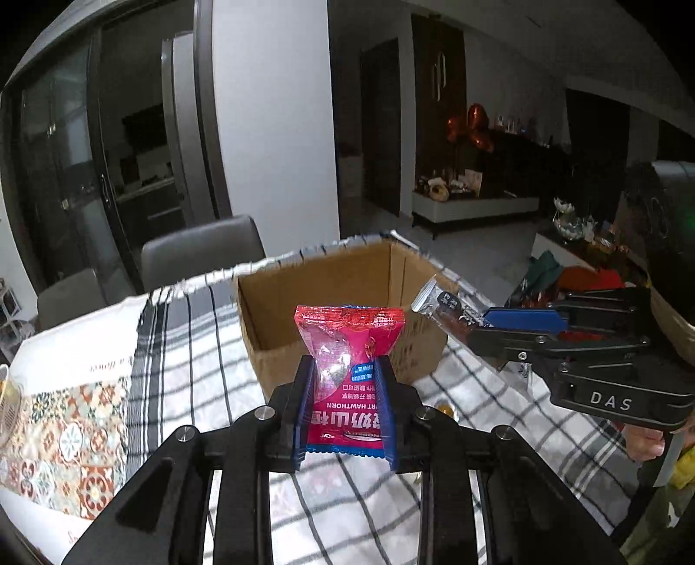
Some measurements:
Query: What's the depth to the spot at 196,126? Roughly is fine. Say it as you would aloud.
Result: one thousand nine millimetres
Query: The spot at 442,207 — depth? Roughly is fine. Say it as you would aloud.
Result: two thousand two hundred fifteen millimetres
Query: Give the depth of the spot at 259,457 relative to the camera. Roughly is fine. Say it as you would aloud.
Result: sixty-one millimetres
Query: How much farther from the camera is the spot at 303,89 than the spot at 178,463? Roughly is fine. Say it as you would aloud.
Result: nine hundred eighty-eight millimetres
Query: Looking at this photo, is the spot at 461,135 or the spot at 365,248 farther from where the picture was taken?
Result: the spot at 461,135
